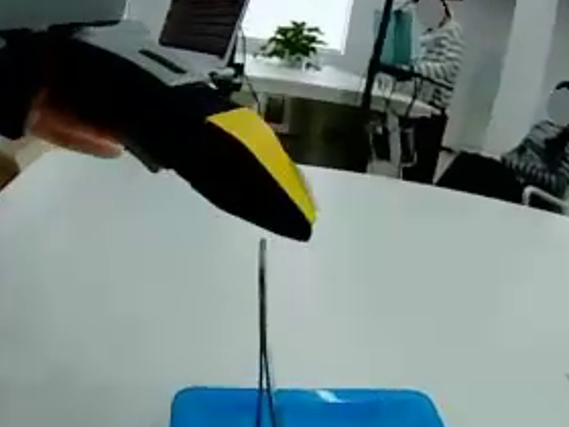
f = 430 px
depth of pixel 383,257	0.43 metres.
direct distance pixel 137,13–pixel 338,137	2.62 metres.
which nearer pixel 423,208 or pixel 338,137	Pixel 423,208.
